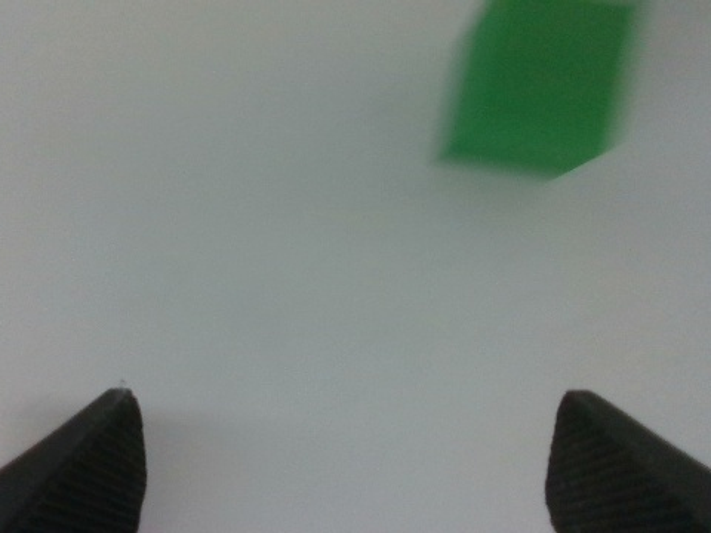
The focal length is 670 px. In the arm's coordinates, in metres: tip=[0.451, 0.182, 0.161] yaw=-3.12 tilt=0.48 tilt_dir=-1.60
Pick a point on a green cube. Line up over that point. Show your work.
Green cube: pixel (539, 82)
Going straight down, the gripper lands at: (313, 396)
Offset right in the image ≈ 0.073 m
Offset up in the image ≈ 0.105 m
Image right, in the arm's axes = (cos(yaw), sin(yaw)) = (cos(-3.12), sin(-3.12)) = (-1.000, -0.022)
Image up, in the arm's axes = (-sin(yaw), cos(yaw)) = (0.022, -1.000)
Move = offset right · image right + offset up · image up = 0.073 · (-1.000, -0.022) + 0.105 · (0.022, -1.000) = (-0.071, -0.107) m
Goal = tip + move = (0.451, 0.182) + (-0.071, -0.107) = (0.380, 0.075) m
Distance to move = √((-0.071)² + (-0.107)²) = 0.128 m
Lined up already (within 0.02 m)? 0.128 ≥ 0.02, so no
